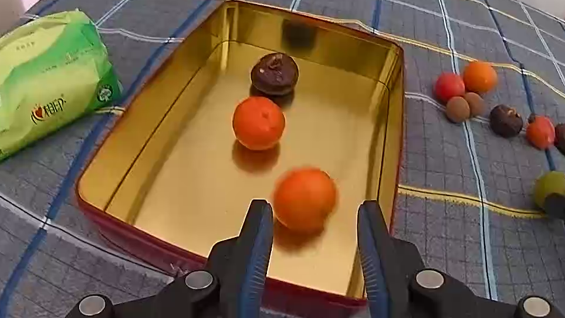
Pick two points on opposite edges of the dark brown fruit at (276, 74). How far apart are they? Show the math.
Real size ≈ 3.9 cm
Opposite edges: (255, 64), (295, 84)
Size in pixels = √((295 − 255)² + (84 − 64)²) = 45 px
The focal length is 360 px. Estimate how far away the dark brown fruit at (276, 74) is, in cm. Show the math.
Depth = focal length × real size / size in pixels = 360 × 3.9 / 45 = 31.2 cm
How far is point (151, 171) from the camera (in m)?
0.238
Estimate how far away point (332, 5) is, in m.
0.452
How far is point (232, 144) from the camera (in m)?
0.272
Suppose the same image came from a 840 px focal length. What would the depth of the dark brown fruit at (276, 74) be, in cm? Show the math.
Depth = focal length × real size / size in pixels = 840 × 3.9 / 45 = 72.8 cm
